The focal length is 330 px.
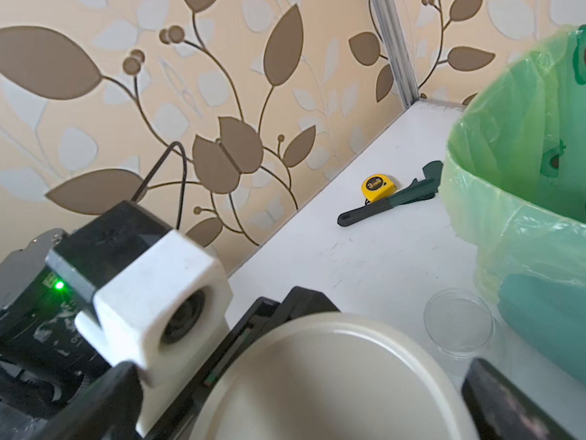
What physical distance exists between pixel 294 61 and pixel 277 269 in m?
0.41

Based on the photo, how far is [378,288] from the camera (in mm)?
537

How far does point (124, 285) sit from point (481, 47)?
73.7 cm

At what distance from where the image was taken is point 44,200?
22.80 inches

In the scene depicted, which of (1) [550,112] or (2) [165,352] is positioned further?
(1) [550,112]

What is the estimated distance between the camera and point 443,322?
0.33 m

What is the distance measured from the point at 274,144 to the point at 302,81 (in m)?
0.14

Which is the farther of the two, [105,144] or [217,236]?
[217,236]

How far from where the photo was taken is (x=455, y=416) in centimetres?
8.6

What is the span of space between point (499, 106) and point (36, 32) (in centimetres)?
63.6

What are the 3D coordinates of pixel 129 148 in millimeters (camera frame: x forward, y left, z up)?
(606, 302, 125)

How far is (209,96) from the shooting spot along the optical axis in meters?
0.63

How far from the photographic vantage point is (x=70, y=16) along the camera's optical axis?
49.7 centimetres

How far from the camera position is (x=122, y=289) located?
0.10 m

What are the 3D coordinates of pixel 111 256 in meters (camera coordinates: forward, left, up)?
(0.105, 0.057, -0.010)

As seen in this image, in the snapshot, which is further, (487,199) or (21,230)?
(21,230)

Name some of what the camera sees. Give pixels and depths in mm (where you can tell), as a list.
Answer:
- green-lined bin (507, 219): 219 mm
- beige lid (328, 402)

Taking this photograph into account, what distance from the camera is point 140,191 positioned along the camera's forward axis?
64.3 centimetres
